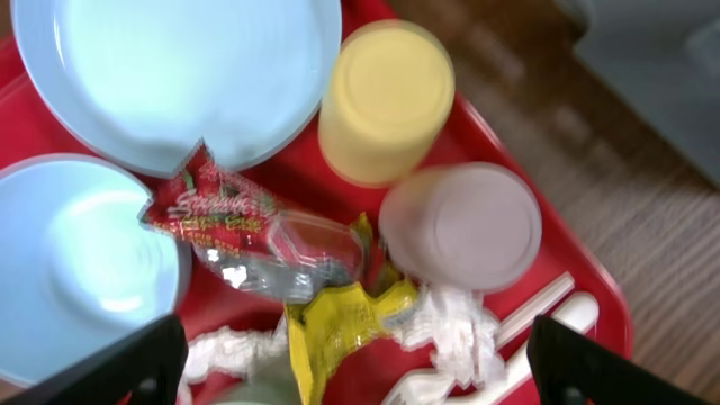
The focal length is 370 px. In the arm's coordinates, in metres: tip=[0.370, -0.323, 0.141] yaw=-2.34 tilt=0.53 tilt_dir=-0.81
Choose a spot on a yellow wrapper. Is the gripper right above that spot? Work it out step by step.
Yellow wrapper: pixel (335, 324)
Going straight down, the gripper lands at: (353, 280)
Error right in the picture ≈ -0.010 m
Error up in the picture ≈ -0.025 m
Picture right, in the arm's axes = (cos(yaw), sin(yaw)) = (cos(-2.34), sin(-2.34)) = (-0.696, -0.718)
Picture up, in the arm's axes = (-sin(yaw), cos(yaw)) = (0.718, -0.696)
Move = error right × picture right + error up × picture up = -0.010 × (-0.696, -0.718) + (-0.025) × (0.718, -0.696) = (-0.011, 0.025) m
Goal = tip + move = (0.370, -0.323) + (-0.011, 0.025) = (0.359, -0.298) m
Length of the move = √((-0.011)² + 0.025²) = 0.027 m
Lined up (within 0.02 m)? 0.027 ≥ 0.02, so no
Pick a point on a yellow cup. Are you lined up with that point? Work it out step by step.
Yellow cup: pixel (390, 90)
Going straight down, the gripper lands at: (353, 280)
Error right in the picture ≈ 0.013 m
Error up in the picture ≈ 0.087 m
Picture right, in the arm's axes = (cos(yaw), sin(yaw)) = (cos(-2.34), sin(-2.34)) = (-0.696, -0.718)
Picture up, in the arm's axes = (-sin(yaw), cos(yaw)) = (0.718, -0.696)
Move = error right × picture right + error up × picture up = 0.013 × (-0.696, -0.718) + 0.087 × (0.718, -0.696) = (0.053, -0.070) m
Goal = tip + move = (0.370, -0.323) + (0.053, -0.070) = (0.423, -0.393) m
Length of the move = √(0.053² + (-0.070)²) = 0.088 m
Lined up (within 0.02 m)? 0.088 ≥ 0.02, so no
